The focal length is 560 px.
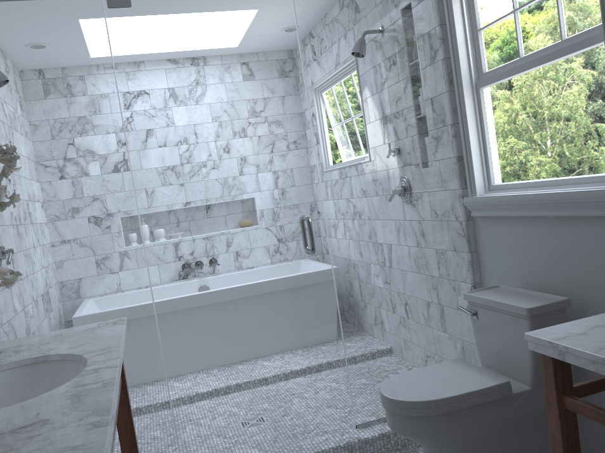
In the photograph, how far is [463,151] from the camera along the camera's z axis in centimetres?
276

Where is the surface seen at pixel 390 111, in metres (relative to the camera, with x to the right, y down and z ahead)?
(0.97, -1.27, 6.22)

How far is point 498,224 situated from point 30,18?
5.93 m

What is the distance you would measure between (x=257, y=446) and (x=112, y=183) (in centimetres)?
375

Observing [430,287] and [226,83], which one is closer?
[430,287]

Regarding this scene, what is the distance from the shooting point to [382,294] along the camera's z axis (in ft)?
19.0

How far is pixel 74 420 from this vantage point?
46.0 inches

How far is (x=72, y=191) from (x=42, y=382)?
5213 mm

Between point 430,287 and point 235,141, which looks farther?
point 235,141

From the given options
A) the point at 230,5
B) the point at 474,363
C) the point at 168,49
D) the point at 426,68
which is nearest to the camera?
the point at 474,363

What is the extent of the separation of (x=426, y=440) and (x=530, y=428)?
1.46 ft

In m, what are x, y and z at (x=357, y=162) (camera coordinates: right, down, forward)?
(0.62, -0.73, 6.41)

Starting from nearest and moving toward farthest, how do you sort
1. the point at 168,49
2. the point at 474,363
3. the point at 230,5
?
the point at 474,363 → the point at 230,5 → the point at 168,49

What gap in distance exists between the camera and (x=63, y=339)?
2.03 m

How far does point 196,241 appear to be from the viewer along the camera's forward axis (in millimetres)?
6440

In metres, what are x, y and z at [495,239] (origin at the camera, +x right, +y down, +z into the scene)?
(0.91, 0.06, 2.66)

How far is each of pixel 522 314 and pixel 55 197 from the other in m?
5.80

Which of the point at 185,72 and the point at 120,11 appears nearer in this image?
the point at 120,11

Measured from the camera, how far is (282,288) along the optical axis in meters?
5.70

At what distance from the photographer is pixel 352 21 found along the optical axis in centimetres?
691

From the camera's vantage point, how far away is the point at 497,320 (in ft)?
7.52

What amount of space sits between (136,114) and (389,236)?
138 inches

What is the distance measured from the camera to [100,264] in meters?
6.29
